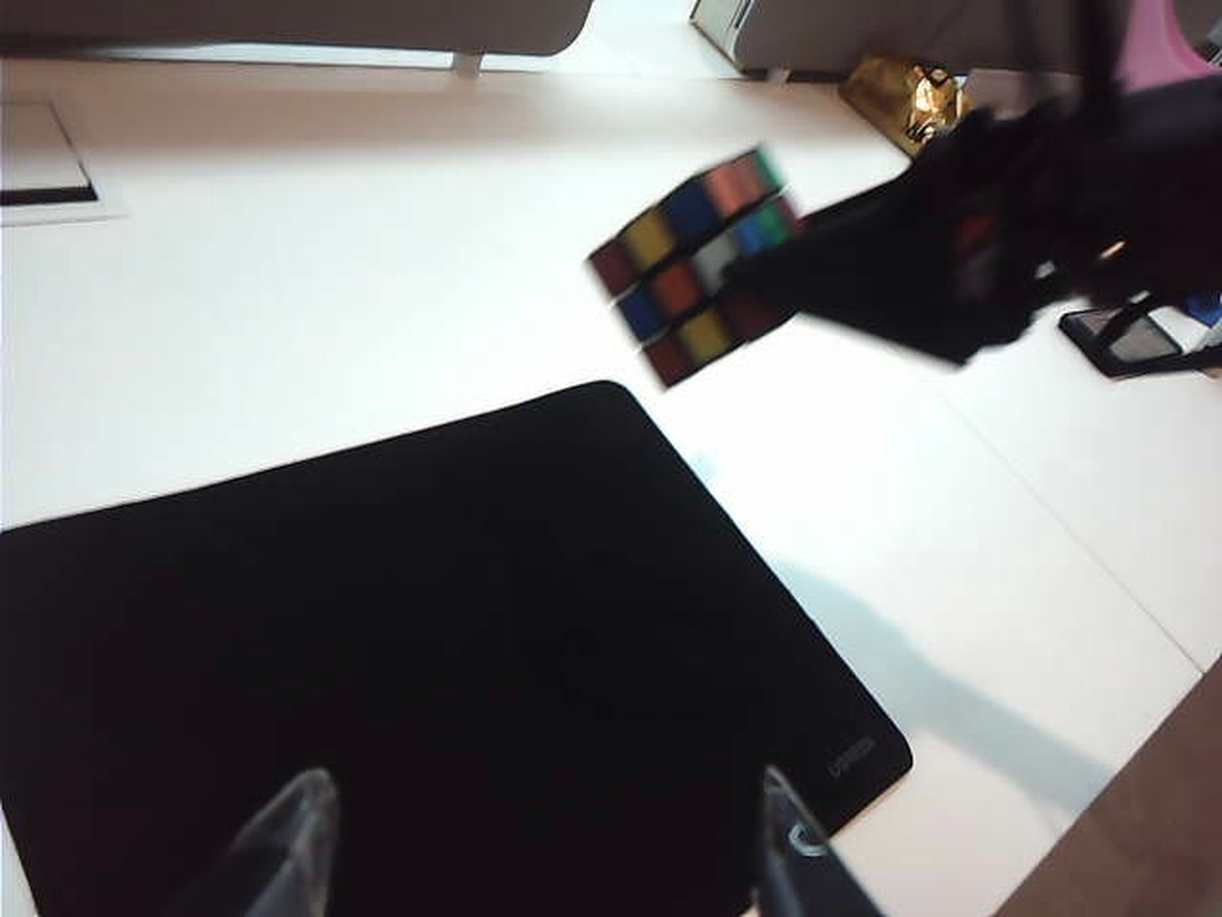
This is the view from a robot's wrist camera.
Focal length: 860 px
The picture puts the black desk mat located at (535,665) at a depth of 410 millimetres.
